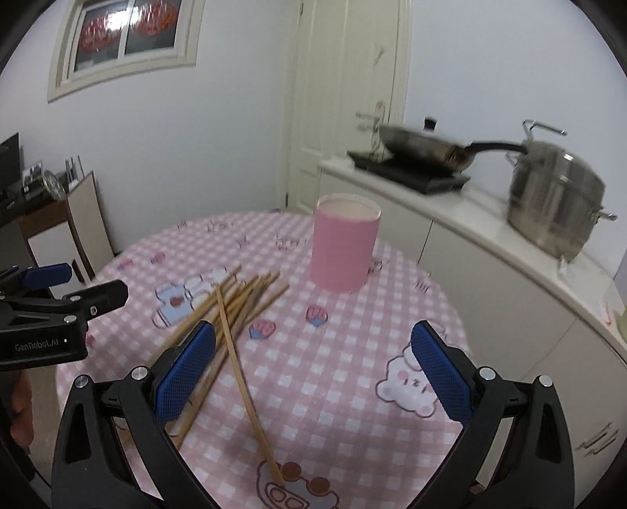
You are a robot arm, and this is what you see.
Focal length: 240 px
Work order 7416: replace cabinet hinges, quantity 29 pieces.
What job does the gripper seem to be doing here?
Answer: Probably putting chopsticks into a cup
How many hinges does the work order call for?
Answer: 29 pieces
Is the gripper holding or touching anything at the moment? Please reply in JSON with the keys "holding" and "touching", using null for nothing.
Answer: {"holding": null, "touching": null}
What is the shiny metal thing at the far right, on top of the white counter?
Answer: A steel pot with a lid
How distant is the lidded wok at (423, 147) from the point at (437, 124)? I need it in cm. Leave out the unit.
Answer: 40.1
